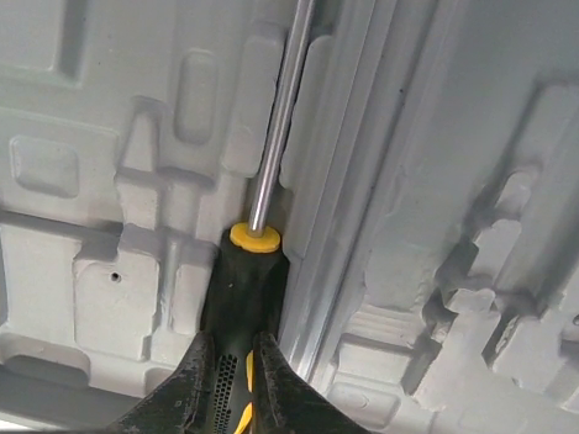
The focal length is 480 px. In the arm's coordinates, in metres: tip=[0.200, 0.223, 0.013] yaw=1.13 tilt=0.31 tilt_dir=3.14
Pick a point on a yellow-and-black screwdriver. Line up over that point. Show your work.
Yellow-and-black screwdriver: at (242, 307)
Where the gripper would land: (233, 337)
Offset right in the picture ≈ 0.003 m
Offset up in the picture ≈ 0.016 m
Picture right, in the arm's axes = (cos(yaw), sin(yaw)) = (cos(1.13), sin(1.13)) = (0.427, 0.904)
Picture up, in the arm's axes = (-sin(yaw), cos(yaw)) = (-0.904, 0.427)
Move = offset right × picture right + offset up × picture up = 0.003 × (0.427, 0.904) + 0.016 × (-0.904, 0.427) = (-0.013, 0.010) m
New position = tip + move = (0.200, 0.223) + (-0.013, 0.010) = (0.187, 0.233) m
Length of the move = √((-0.013)² + 0.010²) = 0.016 m
Already lined up (within 0.02 m)? 0.016 < 0.02, so yes
